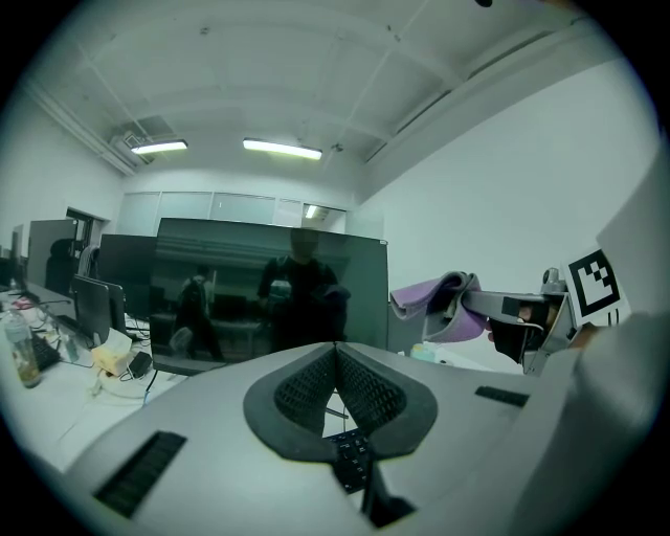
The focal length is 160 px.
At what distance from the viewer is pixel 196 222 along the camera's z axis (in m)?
0.297

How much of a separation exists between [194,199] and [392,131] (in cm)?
422.4

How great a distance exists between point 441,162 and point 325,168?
7.444 ft

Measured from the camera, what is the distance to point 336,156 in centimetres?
337.6

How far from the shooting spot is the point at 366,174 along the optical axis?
11.974ft

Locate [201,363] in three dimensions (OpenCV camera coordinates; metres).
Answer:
(-0.301, 0.220, 0.258)

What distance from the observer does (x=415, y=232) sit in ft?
6.471

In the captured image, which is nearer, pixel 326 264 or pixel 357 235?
pixel 326 264

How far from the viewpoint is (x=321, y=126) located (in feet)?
8.053

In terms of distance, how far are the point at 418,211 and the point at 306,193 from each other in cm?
229.8

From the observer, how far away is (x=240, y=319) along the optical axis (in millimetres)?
308

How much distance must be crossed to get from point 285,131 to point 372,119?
1708 millimetres

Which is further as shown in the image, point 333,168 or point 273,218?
point 333,168

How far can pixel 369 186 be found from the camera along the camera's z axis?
3500mm

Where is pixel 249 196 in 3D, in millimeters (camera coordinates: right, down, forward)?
(-1730, -1400, 2812)

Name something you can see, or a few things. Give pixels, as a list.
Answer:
- keyboard (352, 454)

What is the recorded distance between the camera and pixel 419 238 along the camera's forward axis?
1.904 meters

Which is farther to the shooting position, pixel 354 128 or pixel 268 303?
pixel 354 128
